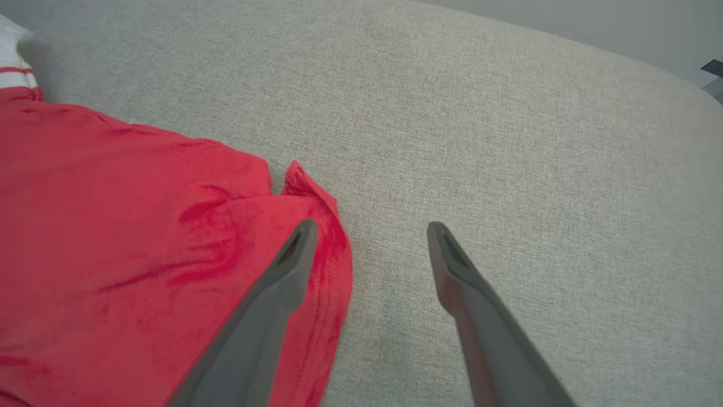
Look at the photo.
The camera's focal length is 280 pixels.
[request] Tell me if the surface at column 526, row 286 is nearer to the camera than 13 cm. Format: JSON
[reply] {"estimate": false}
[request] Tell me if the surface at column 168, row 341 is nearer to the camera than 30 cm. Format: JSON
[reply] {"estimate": true}
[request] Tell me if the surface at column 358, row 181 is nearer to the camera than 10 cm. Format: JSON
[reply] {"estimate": false}
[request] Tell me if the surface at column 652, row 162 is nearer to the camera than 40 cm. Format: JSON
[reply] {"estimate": true}
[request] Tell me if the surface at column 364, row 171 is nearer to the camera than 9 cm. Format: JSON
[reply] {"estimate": false}
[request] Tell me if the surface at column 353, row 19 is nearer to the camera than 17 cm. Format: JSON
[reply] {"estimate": false}
